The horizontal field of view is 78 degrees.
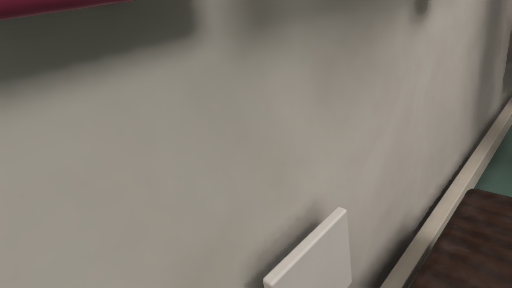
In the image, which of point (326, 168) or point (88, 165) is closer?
point (88, 165)

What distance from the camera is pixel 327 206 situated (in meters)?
0.617

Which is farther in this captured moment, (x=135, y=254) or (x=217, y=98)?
(x=217, y=98)

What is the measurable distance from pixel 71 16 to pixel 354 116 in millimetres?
507

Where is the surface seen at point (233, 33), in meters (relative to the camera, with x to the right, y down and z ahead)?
(-0.027, -0.135, 0.382)

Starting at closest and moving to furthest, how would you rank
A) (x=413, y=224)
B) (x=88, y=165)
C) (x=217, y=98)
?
(x=88, y=165) < (x=217, y=98) < (x=413, y=224)

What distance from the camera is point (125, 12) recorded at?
0.292 metres

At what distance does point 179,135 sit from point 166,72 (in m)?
0.071

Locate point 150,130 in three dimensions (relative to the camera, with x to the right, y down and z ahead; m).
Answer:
(-0.111, -0.014, 0.331)

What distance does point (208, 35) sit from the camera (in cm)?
35.8

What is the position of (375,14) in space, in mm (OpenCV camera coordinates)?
(232, -251, 609)

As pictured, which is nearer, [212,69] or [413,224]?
[212,69]

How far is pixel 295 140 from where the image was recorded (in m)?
0.507

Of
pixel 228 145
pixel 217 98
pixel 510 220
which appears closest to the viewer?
pixel 217 98

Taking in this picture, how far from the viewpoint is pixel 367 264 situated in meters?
0.815

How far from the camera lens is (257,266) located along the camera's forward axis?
499 mm

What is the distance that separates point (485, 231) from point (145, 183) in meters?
0.717

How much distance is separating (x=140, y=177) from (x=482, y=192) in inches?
32.86

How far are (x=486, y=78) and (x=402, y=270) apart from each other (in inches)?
39.48

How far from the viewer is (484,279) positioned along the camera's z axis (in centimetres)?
57.8

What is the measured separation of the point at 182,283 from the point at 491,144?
1492mm

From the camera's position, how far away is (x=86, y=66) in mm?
278

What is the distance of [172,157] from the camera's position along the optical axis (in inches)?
13.98
